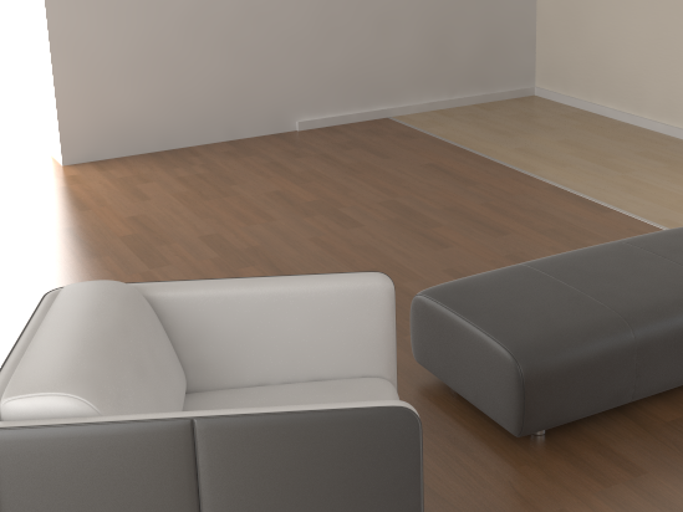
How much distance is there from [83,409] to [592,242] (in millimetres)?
3169

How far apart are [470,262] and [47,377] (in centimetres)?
273

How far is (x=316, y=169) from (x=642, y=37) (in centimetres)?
227

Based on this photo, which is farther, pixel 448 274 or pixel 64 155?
pixel 64 155

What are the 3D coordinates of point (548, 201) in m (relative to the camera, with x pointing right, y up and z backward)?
(1.05, 0.27, -5.56)

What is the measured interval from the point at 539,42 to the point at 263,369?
532 cm

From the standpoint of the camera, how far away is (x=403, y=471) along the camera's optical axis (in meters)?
2.32

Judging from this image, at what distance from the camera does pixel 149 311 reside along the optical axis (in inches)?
113

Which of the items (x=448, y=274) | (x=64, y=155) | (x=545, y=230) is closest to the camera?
(x=448, y=274)

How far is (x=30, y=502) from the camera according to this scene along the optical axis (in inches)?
90.9

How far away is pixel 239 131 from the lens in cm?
695

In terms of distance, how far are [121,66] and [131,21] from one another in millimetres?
269

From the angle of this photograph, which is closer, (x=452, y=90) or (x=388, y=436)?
(x=388, y=436)

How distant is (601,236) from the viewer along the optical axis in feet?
16.6

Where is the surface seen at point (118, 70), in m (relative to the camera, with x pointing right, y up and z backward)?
(-1.31, 1.09, -6.48)

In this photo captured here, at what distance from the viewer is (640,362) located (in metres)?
3.40

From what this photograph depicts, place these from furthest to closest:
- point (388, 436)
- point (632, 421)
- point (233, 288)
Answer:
point (632, 421) > point (233, 288) > point (388, 436)

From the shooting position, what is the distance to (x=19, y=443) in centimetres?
227

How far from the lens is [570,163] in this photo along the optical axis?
620cm

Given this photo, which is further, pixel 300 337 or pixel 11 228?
pixel 11 228

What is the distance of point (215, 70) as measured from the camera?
675 cm

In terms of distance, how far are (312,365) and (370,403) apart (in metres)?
0.73

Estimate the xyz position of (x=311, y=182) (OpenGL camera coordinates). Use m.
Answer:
(-0.16, 0.41, -6.04)
